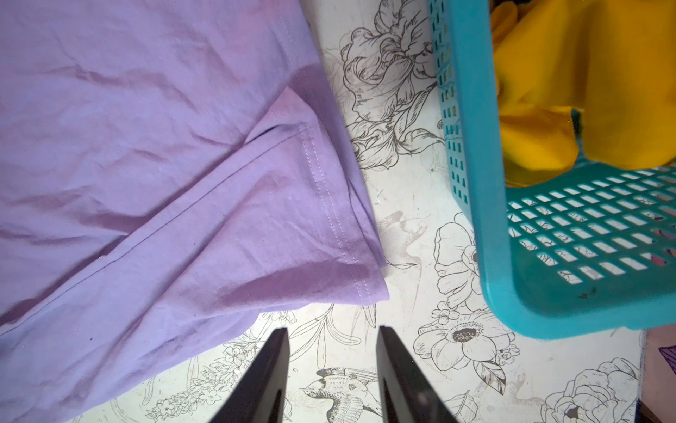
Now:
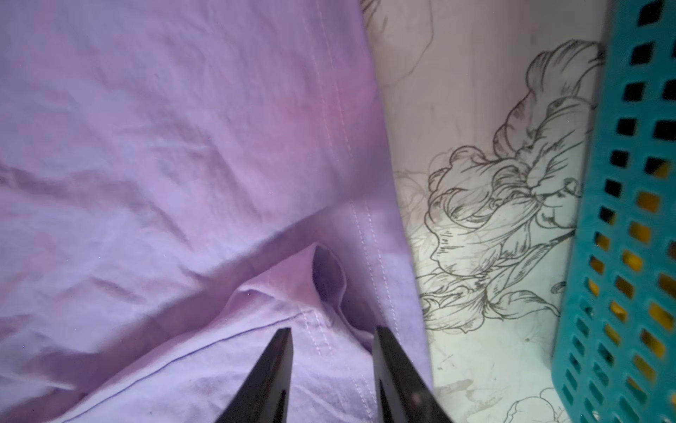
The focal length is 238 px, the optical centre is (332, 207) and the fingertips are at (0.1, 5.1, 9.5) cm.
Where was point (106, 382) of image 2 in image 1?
[148, 222]
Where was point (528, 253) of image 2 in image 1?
[415, 99]
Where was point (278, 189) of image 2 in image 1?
[248, 60]
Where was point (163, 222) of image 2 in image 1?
[180, 96]
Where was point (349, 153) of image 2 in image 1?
[283, 25]
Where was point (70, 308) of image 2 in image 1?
[118, 173]
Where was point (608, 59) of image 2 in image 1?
out of view
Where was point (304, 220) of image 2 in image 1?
[265, 79]
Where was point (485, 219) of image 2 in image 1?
[381, 76]
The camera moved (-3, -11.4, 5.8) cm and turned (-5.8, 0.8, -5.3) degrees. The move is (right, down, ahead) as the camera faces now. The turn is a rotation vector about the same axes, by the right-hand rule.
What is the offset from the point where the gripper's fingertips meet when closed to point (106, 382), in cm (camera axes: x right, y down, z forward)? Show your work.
In image 1: (148, 222)
Lens distortion: small
Without the rotation = (148, 222) rotated by (5.8, -0.8, 5.3) degrees = (143, 181)
Parallax in y = 181 − 382 = -201 px
Pixels from centre = 181 − 207 = -26 px
Depth = (focal length × move down − pixels from centre × move ahead) / parallax = (238 × (-11.4) − (-26) × 5.8) / (-201) = (-2713.2 − (-150.8)) / (-201) = -2562.4 / (-201) = 12.7 cm
Right of the camera ≈ -12.1 cm
Down from the camera ≈ 8.8 cm
Offset = (right, down, depth) − fingertips = (-12.1, 8.8, 12.7) − (0.1, 5.1, 9.5) = (-12.2, 3.7, 3.2) cm
Between the fingers? no
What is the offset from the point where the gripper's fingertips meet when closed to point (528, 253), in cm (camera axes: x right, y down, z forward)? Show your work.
In image 1: (415, 99)
Lens distortion: small, but non-square pixels can throw off triangulation
Depth by eye ≈ 12.2 cm
Right of the camera ≈ 10.1 cm
Down from the camera ≈ 2.2 cm
Offset = (right, down, depth) − fingertips = (10.1, 2.2, 12.2) − (0.1, 5.1, 9.5) = (10.0, -2.9, 2.7) cm
Between the fingers? no
